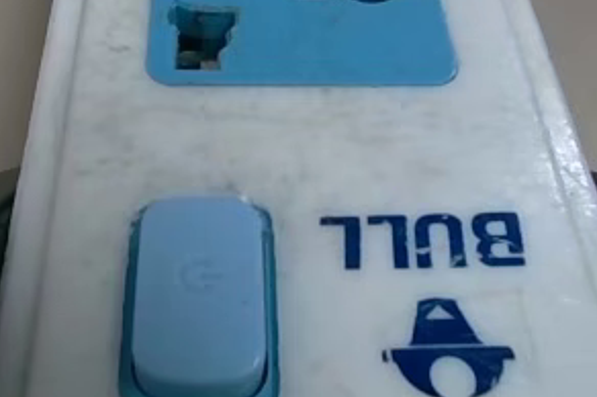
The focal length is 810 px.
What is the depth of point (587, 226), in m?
0.070
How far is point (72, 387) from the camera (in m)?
0.064
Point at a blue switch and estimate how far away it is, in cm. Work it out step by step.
Position in the image: (197, 305)
Edges: (125, 309), (272, 309)
Size in the image = 272 - 125 = 147 px
Real size ≈ 1.2 cm
Depth = focal length × real size / size in the image = 810 × 1.2 / 147 = 6.6 cm
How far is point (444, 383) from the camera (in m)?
0.065
